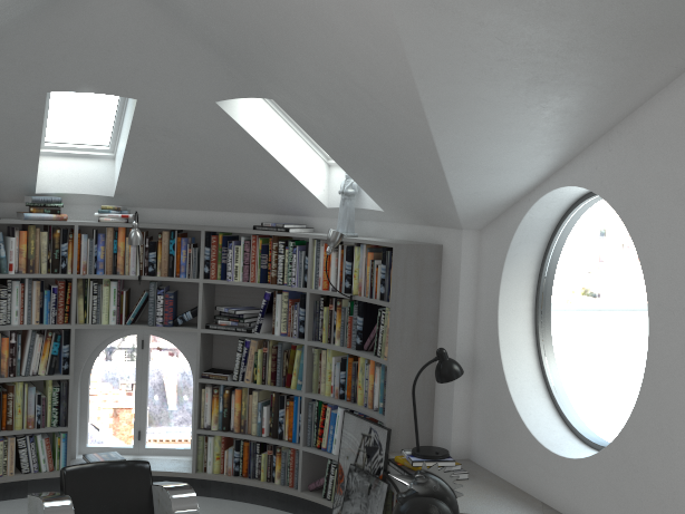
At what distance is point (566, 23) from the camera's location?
13.0ft

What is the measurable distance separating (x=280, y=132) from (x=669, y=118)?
309cm

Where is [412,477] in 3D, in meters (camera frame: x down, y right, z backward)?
(1.07, 0.34, -4.81)

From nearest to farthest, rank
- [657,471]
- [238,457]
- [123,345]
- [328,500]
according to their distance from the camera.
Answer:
[657,471] < [328,500] < [238,457] < [123,345]

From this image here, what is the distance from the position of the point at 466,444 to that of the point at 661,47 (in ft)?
10.0

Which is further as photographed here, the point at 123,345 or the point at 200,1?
the point at 123,345

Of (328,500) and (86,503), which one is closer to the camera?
(86,503)

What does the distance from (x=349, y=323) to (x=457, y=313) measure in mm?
951

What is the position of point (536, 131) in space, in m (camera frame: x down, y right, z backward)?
(-0.63, 0.97, -4.91)

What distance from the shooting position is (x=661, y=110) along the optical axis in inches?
181

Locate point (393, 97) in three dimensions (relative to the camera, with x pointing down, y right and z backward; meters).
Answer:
(-0.76, 0.24, -4.68)

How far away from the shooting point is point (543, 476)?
18.1ft

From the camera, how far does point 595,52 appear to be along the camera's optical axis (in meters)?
4.20

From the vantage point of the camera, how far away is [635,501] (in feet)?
15.5

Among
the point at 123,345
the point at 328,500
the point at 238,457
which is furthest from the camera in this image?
the point at 123,345

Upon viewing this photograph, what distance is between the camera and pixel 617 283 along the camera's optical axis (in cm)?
3176

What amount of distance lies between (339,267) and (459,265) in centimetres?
103

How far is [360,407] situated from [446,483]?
6.61 feet

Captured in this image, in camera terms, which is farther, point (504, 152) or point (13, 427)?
point (13, 427)

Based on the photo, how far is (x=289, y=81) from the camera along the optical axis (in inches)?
218

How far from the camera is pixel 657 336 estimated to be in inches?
181

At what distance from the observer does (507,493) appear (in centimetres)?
565

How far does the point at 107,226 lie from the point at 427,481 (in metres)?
3.96
